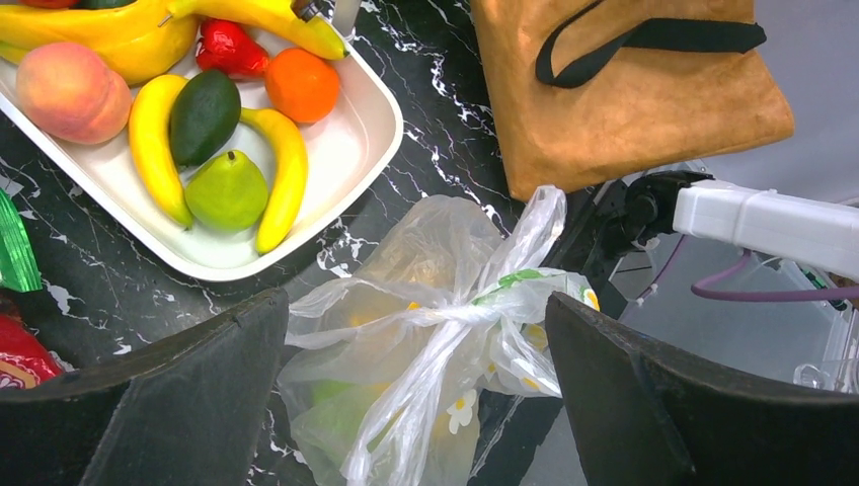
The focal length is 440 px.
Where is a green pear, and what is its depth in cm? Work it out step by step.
Position in the image: (228, 187)
Opposite edges: (201, 221), (256, 166)
Apparent span = sqrt((256 - 201)^2 + (221 - 166)^2) = 78 px
Real span ≈ 7.2 cm
Distance = focal length * real span / apparent span = 440 * 7.2 / 78 = 40.6 cm
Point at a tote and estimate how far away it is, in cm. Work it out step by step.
Position in the image: (630, 83)
Opposite edges: (490, 102), (755, 47)
Apparent span = sqrt((755 - 490)^2 + (102 - 47)^2) = 271 px
Real span ≈ 30.2 cm
Distance = focal length * real span / apparent span = 440 * 30.2 / 271 = 49.0 cm
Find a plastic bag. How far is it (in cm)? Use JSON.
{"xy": [415, 333], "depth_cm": 24.4}
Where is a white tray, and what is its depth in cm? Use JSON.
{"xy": [353, 141], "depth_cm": 51.2}
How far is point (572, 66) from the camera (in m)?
0.479
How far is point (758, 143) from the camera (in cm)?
46.5
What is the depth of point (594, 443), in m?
0.109
